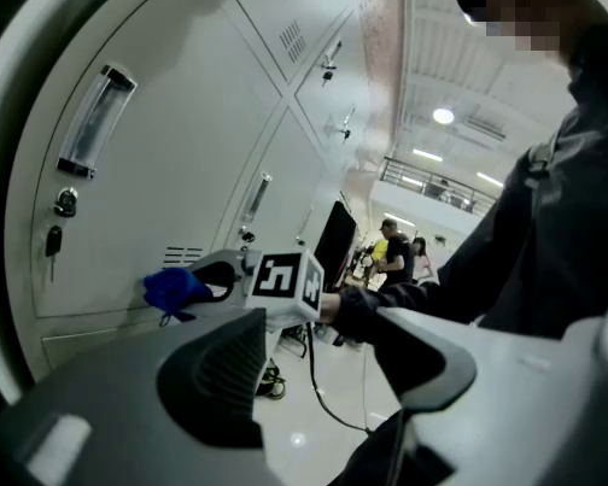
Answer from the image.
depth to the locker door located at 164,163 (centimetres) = 18.4
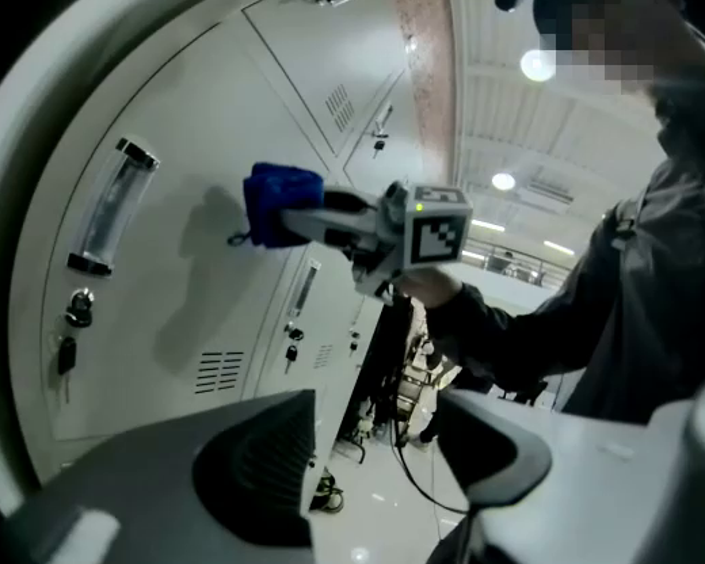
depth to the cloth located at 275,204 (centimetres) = 17.9
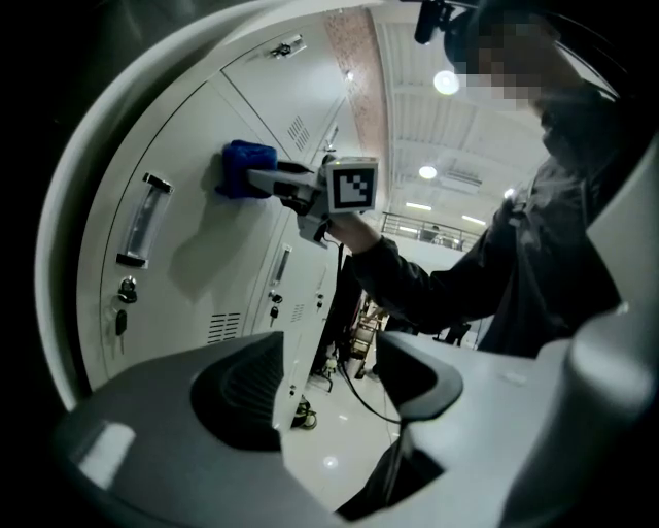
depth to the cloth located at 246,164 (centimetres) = 17.3
